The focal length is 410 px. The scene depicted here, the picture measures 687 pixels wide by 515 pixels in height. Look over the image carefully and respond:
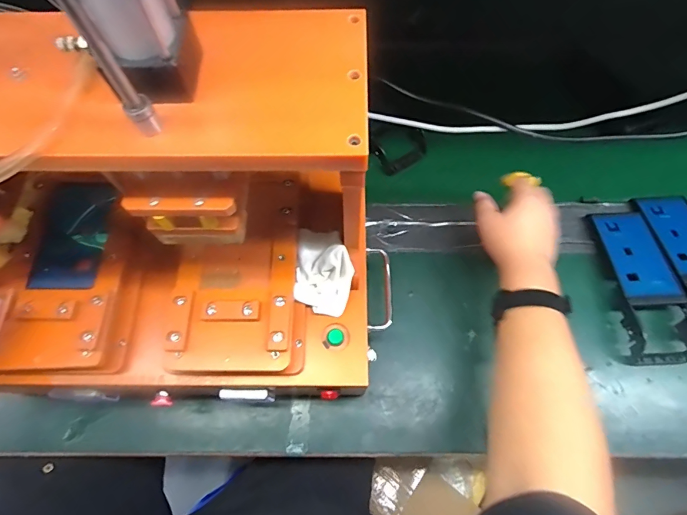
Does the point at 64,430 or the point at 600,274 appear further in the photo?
the point at 600,274

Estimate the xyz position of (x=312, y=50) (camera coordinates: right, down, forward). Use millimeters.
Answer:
(-19, -129, 254)

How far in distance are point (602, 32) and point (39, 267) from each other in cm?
98.8

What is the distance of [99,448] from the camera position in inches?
19.94

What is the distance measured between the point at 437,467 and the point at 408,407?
50.4cm

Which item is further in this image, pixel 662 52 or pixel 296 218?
pixel 662 52

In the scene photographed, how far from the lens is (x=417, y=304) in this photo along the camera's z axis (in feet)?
1.82

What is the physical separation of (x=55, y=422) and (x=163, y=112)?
1.558 feet

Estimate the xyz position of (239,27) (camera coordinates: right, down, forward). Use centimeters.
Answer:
(-6.7, -14.9, 26.5)

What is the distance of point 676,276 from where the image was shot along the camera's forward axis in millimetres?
534

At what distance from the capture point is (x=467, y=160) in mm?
660

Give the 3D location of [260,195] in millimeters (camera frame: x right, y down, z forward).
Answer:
(-87, -65, 429)

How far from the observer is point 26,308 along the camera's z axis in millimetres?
403

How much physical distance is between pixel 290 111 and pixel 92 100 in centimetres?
11.7

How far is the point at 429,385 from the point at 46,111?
1.540 feet

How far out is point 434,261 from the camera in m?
0.57

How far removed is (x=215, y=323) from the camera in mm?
390

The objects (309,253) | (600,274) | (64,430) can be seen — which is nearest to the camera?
(309,253)

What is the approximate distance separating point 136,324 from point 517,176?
46.9cm

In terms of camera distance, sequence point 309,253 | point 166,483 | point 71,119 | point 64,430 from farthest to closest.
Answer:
point 166,483
point 64,430
point 309,253
point 71,119

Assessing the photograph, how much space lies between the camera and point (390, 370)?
53.0 cm

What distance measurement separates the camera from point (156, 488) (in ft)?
2.15

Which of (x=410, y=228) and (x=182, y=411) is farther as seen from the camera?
(x=410, y=228)
